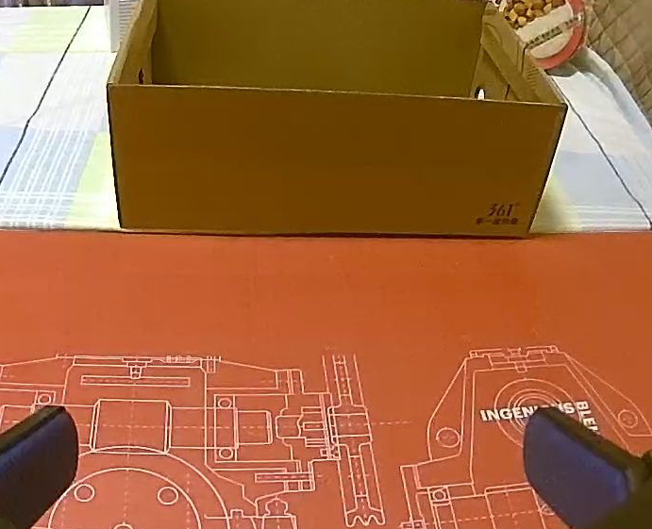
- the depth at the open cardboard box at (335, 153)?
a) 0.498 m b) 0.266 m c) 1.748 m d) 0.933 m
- a)
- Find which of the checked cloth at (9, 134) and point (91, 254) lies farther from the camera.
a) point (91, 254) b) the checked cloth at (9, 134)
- b)
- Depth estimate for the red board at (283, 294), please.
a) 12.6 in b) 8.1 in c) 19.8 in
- c)
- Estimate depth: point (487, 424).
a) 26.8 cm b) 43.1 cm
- b)
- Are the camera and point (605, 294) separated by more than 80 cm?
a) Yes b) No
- b)
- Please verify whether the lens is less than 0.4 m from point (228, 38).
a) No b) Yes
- a)
